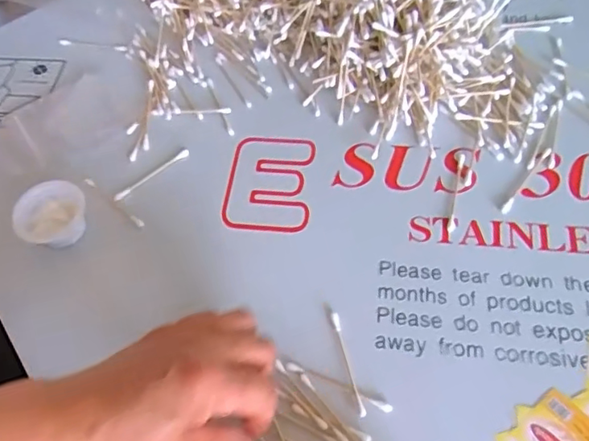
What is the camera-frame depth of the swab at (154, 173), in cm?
47.0
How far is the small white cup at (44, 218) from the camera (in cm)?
44.1
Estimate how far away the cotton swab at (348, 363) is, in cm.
37.4
